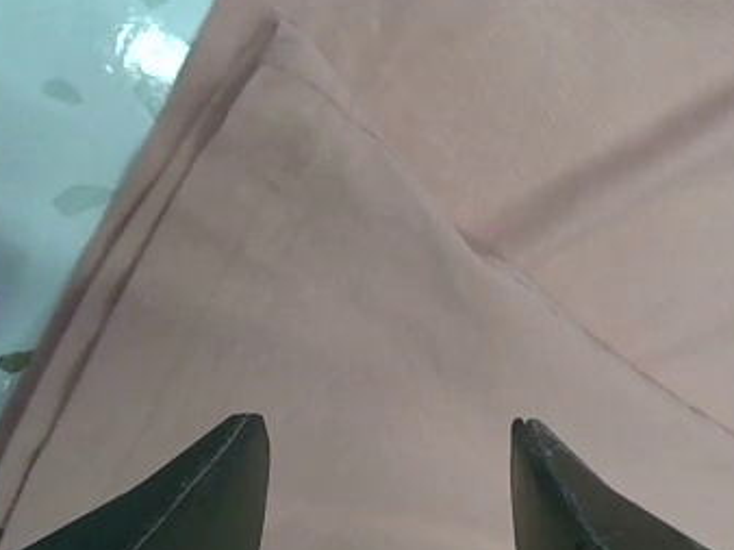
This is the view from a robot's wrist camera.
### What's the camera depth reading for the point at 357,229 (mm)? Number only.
232

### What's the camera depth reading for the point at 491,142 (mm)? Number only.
248

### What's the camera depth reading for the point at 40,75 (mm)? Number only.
198

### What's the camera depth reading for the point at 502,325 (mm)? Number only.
260

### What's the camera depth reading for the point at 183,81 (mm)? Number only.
211

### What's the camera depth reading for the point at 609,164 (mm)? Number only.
266

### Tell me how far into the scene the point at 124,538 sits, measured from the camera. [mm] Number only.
91

